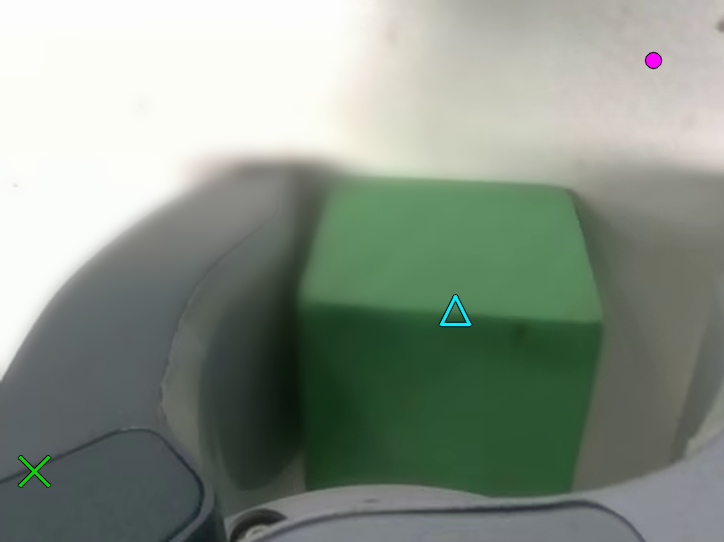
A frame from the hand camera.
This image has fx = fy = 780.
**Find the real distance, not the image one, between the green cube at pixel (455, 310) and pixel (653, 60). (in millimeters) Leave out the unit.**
52

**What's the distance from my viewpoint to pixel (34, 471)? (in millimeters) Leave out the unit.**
70

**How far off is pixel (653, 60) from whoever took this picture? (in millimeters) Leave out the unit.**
121

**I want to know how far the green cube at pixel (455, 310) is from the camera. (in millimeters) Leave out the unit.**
105

